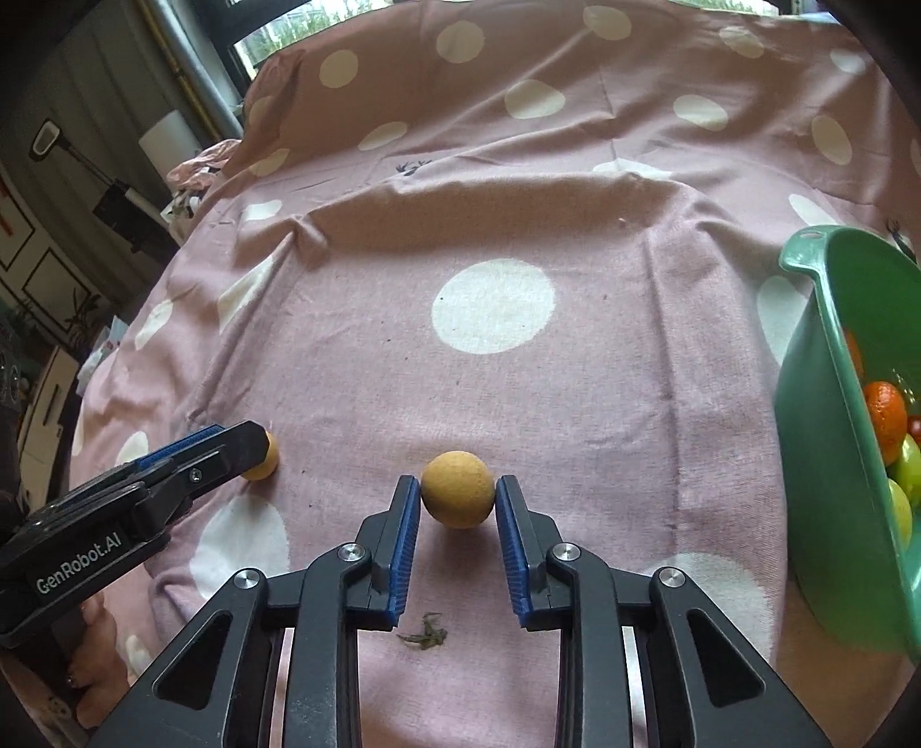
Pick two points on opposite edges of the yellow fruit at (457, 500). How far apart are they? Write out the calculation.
Physical size ≈ 2.7 cm
Opposite edges: (457, 451), (457, 528)
Size in the image = 528 - 451 = 77 px
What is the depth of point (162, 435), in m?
0.205
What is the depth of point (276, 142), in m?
0.409
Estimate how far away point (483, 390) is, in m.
0.164
